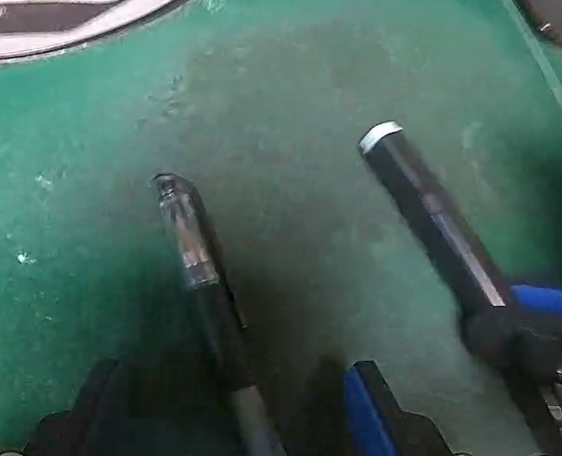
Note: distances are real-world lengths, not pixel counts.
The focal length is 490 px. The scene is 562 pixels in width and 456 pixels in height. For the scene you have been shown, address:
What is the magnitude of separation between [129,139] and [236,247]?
0.166 feet

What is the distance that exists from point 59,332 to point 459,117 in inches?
6.80

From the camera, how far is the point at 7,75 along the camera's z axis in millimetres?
152

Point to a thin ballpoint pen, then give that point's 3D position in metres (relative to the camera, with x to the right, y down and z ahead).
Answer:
(233, 369), at (-0.012, 0.038, 0.127)

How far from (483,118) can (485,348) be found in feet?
0.35

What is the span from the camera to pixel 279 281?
0.476 ft

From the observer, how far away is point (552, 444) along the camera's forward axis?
0.14m

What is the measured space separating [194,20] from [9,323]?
0.14 metres

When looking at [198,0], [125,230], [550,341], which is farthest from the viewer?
[198,0]

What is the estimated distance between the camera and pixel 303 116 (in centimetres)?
17.4

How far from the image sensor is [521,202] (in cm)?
18.5

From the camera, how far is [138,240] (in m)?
0.14

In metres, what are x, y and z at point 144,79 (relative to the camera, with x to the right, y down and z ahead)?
(-0.048, -0.054, 0.165)

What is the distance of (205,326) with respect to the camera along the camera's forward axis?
13.2cm

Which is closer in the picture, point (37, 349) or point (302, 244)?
point (37, 349)

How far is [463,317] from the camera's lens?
155 mm

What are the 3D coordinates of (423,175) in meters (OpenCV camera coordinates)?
(0.048, -0.018, 0.160)

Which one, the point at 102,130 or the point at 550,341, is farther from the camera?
the point at 102,130
